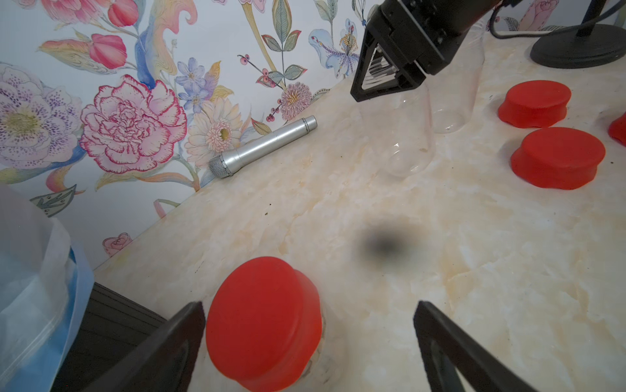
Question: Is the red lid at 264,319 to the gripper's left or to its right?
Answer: Left.

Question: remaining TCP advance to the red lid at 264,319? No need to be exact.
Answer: Approx. 0.02 metres.

